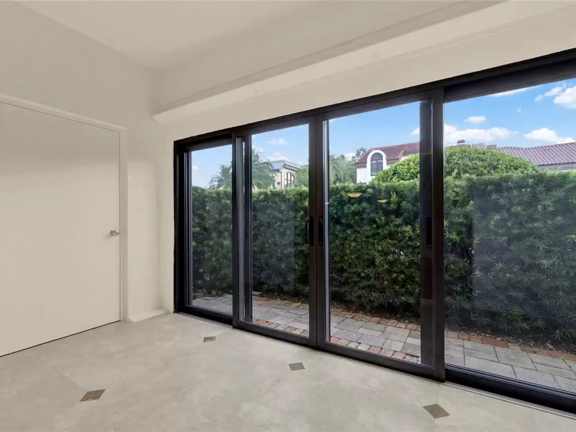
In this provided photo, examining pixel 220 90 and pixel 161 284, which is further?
pixel 161 284

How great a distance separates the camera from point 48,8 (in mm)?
2338

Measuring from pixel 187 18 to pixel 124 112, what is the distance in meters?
1.28

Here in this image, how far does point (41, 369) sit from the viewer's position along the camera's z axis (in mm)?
2121

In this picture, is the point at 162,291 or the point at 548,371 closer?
the point at 548,371

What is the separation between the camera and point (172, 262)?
3392 mm

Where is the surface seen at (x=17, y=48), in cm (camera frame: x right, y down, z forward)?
(-216, -134, 233)

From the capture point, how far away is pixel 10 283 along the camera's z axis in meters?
2.38

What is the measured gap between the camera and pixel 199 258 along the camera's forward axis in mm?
3386

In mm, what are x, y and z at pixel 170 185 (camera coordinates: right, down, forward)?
(-1387, -359, 3416)

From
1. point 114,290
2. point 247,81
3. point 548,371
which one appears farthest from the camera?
point 114,290

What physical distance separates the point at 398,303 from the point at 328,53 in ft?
6.32

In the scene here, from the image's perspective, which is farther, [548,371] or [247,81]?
[247,81]

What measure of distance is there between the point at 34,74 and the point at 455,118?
11.0 ft

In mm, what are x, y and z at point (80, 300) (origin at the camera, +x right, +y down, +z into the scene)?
(-2016, 818, 2818)

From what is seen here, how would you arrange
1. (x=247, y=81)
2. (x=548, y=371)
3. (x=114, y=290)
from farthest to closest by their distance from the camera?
(x=114, y=290), (x=247, y=81), (x=548, y=371)

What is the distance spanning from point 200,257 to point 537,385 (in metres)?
3.12

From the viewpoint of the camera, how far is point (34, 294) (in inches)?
99.0

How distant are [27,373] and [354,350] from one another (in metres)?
2.37

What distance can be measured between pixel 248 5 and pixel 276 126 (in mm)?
929

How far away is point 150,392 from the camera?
1843 mm

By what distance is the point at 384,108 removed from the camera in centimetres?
214

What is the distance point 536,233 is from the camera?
5.62 ft
